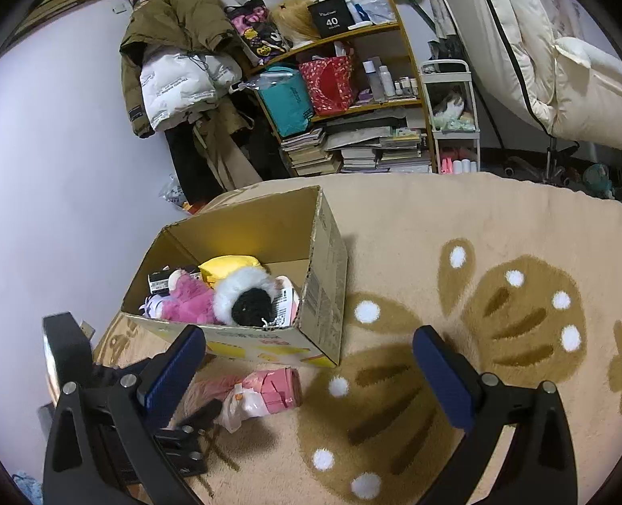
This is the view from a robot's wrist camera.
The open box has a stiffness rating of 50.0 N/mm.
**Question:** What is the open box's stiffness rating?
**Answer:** The open box's stiffness rating is 50.0 N/mm.

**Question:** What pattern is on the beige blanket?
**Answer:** It has large brown shapes with white spots.

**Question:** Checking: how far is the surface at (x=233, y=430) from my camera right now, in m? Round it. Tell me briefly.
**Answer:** About 0.18 m from the camera.

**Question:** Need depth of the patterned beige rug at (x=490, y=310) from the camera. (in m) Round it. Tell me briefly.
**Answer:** I'd estimate 0.19 m.

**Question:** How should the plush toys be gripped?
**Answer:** Gently, by the soft body

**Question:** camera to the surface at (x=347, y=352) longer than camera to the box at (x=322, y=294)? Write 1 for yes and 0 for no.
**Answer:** 1

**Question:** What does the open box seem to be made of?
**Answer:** It seems to be made of cardboard.

